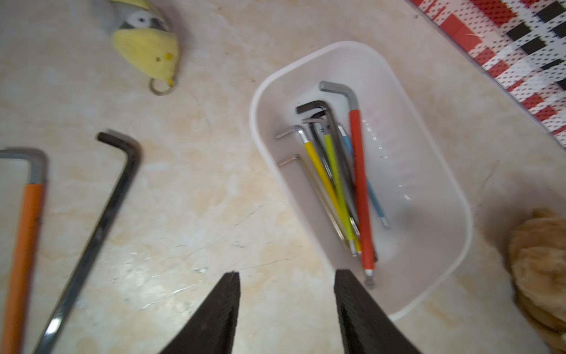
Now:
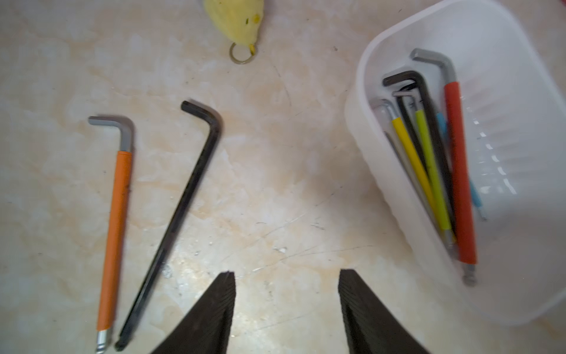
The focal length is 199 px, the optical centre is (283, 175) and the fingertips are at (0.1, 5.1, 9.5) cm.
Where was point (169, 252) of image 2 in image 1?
[84, 282]
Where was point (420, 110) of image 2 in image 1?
[328, 134]
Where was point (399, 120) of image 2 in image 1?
[310, 143]
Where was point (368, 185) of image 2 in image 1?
[284, 203]
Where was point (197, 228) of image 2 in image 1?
[114, 255]
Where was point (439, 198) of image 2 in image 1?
[344, 212]
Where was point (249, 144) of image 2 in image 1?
[169, 170]
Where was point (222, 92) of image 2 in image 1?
[142, 122]
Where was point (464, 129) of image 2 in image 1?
[364, 149]
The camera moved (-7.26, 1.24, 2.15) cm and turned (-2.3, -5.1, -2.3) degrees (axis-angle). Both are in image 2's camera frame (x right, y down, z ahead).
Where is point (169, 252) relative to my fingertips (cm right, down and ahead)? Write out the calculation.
Same point in image 1: (84, 282)
Lens distortion: small
With the camera's turn undone = (84, 282) rotated by (2.3, 5.1, 2.3) degrees = (116, 257)
Parallax in x = 116 − 169 = -53 px
Pixels from centre = 116 − 283 = -167 px
Depth = (focal length × move right − pixels from centre × move ahead) / parallax = (199 × (-7.26) − (-167) × 2.15) / (-53) = (-1444.74 − (-359.05)) / (-53) = -1085.69 / (-53) = 20.5 cm
Right of the camera ≈ -11.8 cm
Down from the camera ≈ 7.4 cm
Offset = (right, down, depth) − fingertips = (-11.8, 7.4, 20.5) − (0.1, 5.1, 9.5) = (-11.9, 2.3, 11.0) cm
Is that point where the fingertips would close? no
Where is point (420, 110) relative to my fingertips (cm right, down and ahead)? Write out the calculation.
Same point in image 1: (328, 134)
Lens distortion: small
With the camera's turn undone = (328, 134) rotated by (2.3, 5.1, 2.3) degrees = (349, 127)
Parallax in x = 349 − 420 = -71 px
Pixels from centre = 349 − 283 = 66 px
Depth = (focal length × move right − pixels from centre × move ahead) / parallax = (199 × (-7.26) − 66 × 2.15) / (-71) = (-1444.74 − 141.9) / (-71) = -1586.64 / (-71) = 22.3 cm
Right of the camera ≈ 15.4 cm
Down from the camera ≈ -6.8 cm
Offset = (right, down, depth) − fingertips = (15.4, -6.8, 22.3) − (0.1, 5.1, 9.5) = (15.3, -11.9, 12.8) cm
Is that point where the fingertips would close? no
